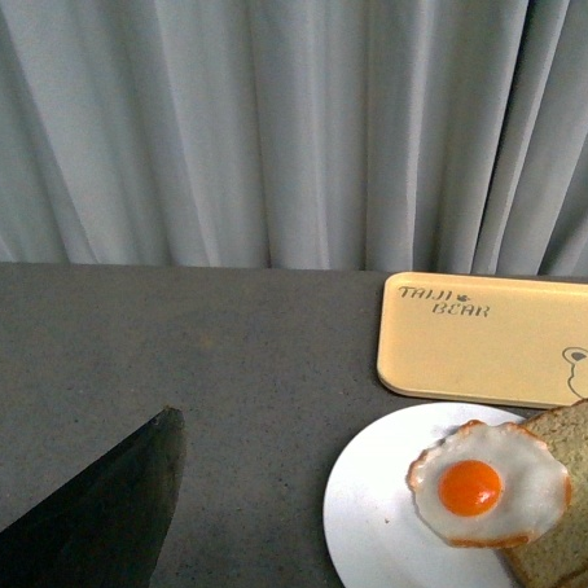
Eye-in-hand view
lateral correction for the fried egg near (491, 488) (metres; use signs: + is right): 0.092
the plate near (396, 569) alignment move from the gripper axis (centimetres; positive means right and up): [2.6, -23.5]
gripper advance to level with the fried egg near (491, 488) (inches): 6.6
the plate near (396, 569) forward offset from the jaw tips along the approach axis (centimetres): 12.8
